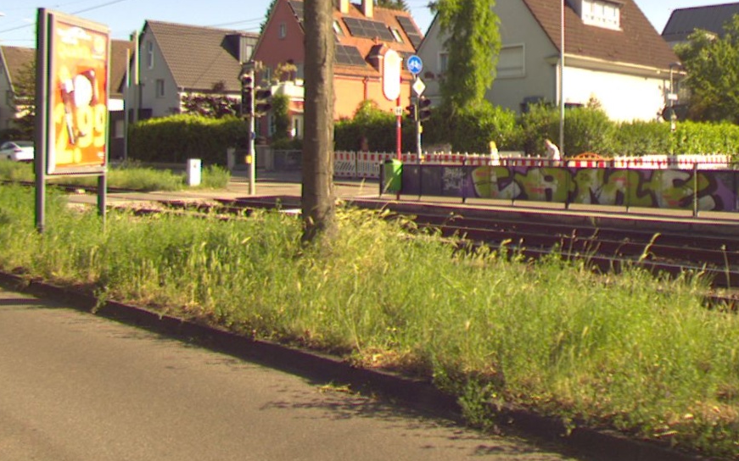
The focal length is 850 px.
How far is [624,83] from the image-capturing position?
39.7 meters

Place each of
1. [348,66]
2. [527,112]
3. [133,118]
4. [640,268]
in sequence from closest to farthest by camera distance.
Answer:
[640,268]
[527,112]
[348,66]
[133,118]

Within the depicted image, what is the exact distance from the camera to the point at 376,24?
182ft

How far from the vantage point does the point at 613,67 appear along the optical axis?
125 feet

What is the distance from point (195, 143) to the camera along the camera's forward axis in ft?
153

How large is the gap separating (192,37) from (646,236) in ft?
187

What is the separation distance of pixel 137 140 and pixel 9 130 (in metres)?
26.0

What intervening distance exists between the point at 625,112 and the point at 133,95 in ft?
101

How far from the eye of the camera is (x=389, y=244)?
7.61 metres

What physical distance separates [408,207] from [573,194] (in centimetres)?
663

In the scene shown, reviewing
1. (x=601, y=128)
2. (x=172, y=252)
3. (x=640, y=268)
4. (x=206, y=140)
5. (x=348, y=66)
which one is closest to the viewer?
(x=172, y=252)

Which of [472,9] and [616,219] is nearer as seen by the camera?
[616,219]

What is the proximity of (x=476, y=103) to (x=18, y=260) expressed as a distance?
23.3 metres

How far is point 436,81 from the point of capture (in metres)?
41.7

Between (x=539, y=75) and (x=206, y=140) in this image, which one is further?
(x=206, y=140)

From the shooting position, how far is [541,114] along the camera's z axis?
117 ft

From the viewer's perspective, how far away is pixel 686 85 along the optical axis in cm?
4272

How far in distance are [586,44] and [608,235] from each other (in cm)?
2678

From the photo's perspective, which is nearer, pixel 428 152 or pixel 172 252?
pixel 172 252

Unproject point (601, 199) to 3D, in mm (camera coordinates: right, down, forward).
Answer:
(4502, -557, 16006)

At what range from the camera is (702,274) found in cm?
997

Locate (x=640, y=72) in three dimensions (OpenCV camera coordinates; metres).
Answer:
(13.24, -7.41, 39.52)

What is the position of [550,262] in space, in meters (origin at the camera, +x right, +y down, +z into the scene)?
(2.24, 0.39, 10.36)
